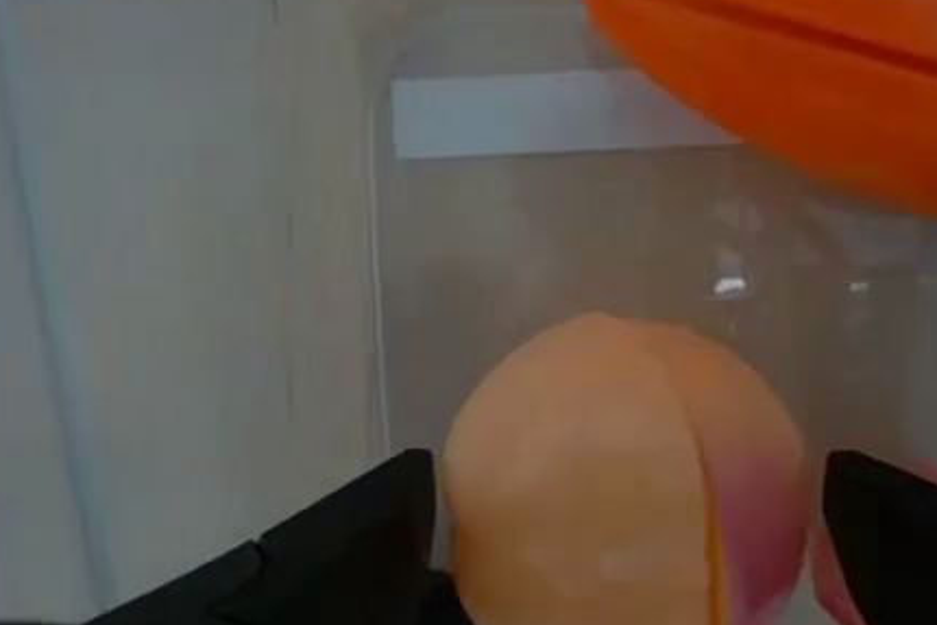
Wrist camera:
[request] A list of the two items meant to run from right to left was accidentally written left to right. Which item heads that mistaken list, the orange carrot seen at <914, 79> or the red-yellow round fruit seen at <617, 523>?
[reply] the red-yellow round fruit
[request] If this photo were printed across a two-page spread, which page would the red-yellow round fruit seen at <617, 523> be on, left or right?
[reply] right
